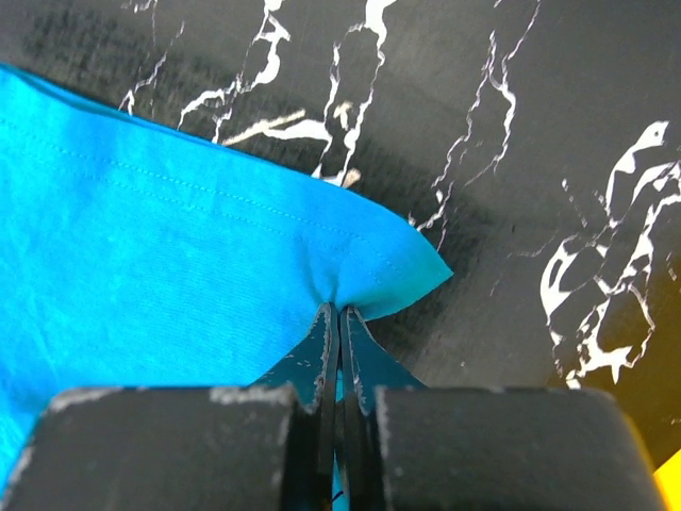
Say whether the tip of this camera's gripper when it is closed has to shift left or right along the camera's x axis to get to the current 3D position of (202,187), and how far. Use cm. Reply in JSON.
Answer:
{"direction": "left", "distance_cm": 4.7}

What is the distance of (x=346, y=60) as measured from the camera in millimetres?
139

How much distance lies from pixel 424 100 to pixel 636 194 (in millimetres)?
85

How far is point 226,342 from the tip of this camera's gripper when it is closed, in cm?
4.3

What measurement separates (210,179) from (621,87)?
146 mm

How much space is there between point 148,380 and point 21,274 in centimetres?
5.7

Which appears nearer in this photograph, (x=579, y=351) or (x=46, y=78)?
(x=46, y=78)

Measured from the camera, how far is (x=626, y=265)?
0.15 meters

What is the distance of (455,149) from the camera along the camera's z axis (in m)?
0.14

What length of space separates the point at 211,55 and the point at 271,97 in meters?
0.02

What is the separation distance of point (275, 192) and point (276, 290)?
0.03 meters

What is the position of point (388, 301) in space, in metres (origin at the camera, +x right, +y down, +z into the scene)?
(0.016, 0.015, 0.148)

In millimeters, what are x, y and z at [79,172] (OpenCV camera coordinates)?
(-90, -29, 139)

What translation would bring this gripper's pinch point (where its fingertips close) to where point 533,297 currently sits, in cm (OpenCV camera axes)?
(7.2, -0.5, 0.6)

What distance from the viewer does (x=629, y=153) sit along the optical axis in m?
0.15

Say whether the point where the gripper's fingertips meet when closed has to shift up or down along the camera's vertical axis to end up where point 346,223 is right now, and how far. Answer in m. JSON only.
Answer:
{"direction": "up", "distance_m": 0.032}

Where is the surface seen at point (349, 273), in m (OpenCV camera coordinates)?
(0.002, 0.004, 0.146)

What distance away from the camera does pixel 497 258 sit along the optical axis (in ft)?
0.50

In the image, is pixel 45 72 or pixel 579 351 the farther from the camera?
pixel 579 351

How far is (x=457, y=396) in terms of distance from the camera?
0.109ft

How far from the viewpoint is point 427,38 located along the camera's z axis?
0.14 metres

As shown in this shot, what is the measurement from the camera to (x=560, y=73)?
0.14m

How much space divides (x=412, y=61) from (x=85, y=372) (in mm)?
161

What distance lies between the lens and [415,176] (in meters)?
0.15
